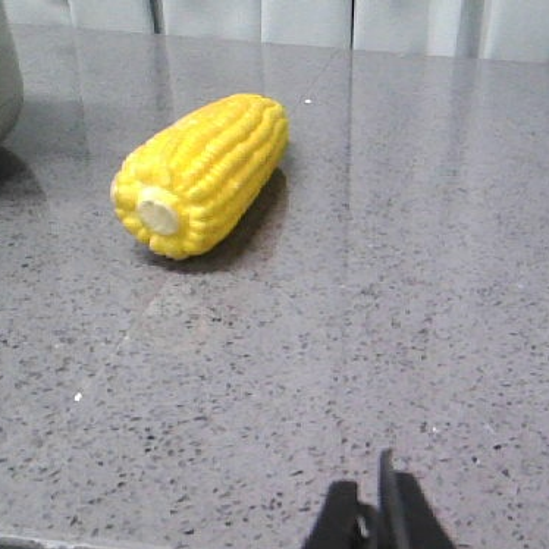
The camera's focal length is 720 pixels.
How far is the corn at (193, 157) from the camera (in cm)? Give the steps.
True size ≈ 4.7 cm
Endpoints: (165, 129), (245, 209)
Apparent size = √((245 − 165)² + (209 − 129)²) = 113 px
Depth = focal length × true size ÷ apparent size = 720 × 4.7 ÷ 113 = 29.9 cm
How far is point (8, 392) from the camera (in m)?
0.235
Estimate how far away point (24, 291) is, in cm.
28.8
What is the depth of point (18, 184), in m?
0.381
